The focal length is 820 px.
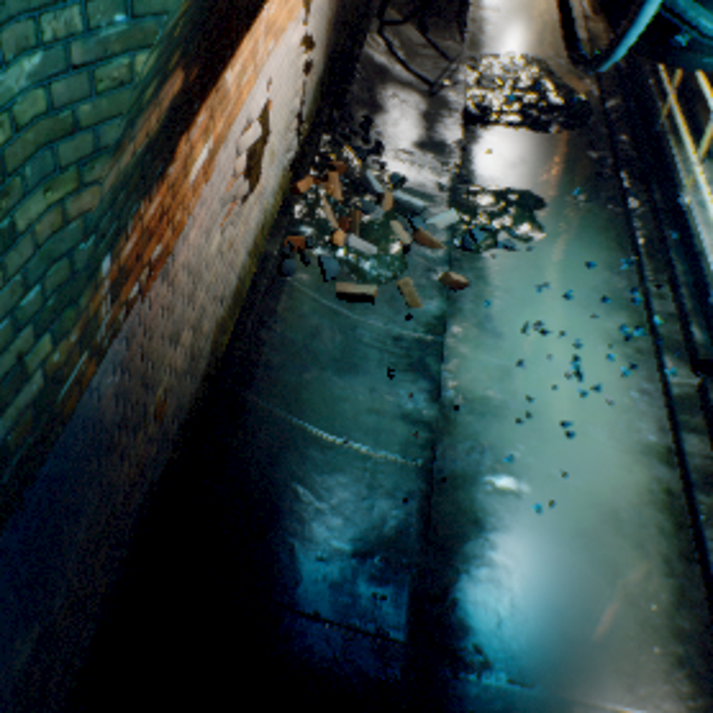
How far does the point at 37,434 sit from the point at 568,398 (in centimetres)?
468

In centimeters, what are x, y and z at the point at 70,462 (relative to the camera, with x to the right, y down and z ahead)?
(-103, 37, 291)

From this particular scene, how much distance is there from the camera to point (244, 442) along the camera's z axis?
5.24 m

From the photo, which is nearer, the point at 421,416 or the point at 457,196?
the point at 421,416

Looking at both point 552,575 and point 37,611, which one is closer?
point 37,611

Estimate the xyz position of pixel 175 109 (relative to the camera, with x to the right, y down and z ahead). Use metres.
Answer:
(-0.71, -0.97, 3.03)

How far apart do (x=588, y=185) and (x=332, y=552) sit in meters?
5.27

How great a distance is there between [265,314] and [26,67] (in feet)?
13.7

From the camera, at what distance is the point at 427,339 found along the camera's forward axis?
654 cm

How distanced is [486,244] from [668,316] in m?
1.64

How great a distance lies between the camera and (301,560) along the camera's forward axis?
16.4ft

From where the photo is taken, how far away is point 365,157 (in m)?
8.05

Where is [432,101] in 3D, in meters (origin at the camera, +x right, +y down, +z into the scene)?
(0.85, -3.02, 9.42)

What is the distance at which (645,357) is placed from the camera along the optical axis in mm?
6860

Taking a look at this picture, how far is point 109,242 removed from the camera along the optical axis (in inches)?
105

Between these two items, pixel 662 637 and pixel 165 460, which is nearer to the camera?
pixel 165 460

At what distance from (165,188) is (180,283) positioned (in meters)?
0.74

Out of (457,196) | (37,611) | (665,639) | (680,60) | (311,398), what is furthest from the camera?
(457,196)

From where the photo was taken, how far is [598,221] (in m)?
8.19

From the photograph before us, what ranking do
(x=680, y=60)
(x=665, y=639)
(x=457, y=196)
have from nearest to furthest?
(x=680, y=60), (x=665, y=639), (x=457, y=196)

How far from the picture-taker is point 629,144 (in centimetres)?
909

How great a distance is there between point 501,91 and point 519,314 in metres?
4.09

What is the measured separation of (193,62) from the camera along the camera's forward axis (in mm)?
3062
